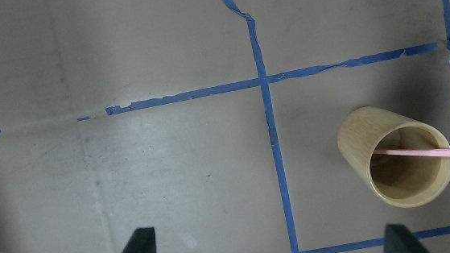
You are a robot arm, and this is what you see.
- How far are the fingers' ends from the pale-pink chopstick near (439, 152)?
- About 259 millimeters straight-line.
